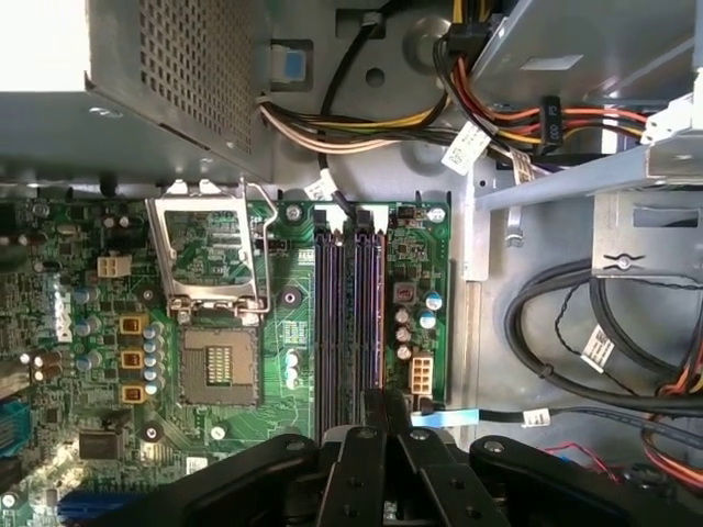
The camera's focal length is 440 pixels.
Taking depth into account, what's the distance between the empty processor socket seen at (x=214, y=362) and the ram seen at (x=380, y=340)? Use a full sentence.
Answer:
The distance from the empty processor socket seen at (x=214, y=362) to the ram seen at (x=380, y=340) is 8.8 cm.
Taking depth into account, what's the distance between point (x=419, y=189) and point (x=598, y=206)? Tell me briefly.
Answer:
The distance from point (x=419, y=189) to point (x=598, y=206) is 8.5 cm.
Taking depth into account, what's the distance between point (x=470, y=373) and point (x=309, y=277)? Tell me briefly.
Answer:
The distance from point (x=470, y=373) to point (x=309, y=277) is 10.3 cm.
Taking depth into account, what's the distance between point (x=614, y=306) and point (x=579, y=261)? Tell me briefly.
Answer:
The distance from point (x=614, y=306) to point (x=579, y=261) is 3.4 cm.
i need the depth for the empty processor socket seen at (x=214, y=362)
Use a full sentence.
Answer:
The picture puts the empty processor socket seen at (x=214, y=362) at a depth of 22.7 cm.
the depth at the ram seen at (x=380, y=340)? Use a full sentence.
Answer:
By my estimate, the ram seen at (x=380, y=340) is 21.4 cm from the camera.
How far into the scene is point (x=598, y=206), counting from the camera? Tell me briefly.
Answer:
The z-distance from the camera to point (x=598, y=206) is 17.3 cm.
